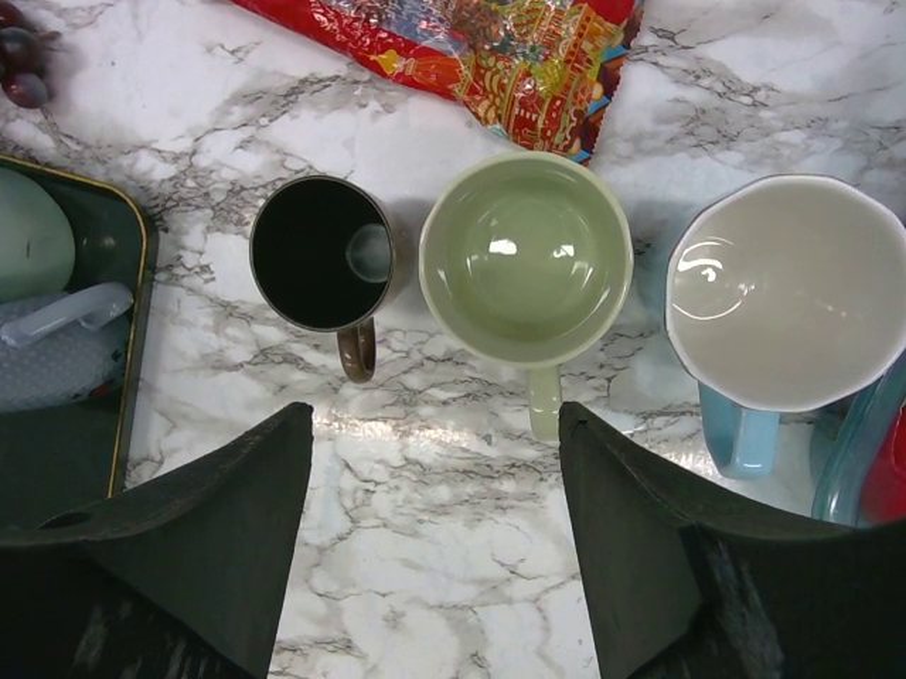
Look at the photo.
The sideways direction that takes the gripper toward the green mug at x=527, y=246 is right.
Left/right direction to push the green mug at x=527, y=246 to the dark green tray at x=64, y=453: left.
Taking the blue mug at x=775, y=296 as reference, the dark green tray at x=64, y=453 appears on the left side in the photo.
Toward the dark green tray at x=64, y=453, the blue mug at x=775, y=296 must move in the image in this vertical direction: down.
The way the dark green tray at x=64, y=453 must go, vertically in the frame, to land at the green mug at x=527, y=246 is up.
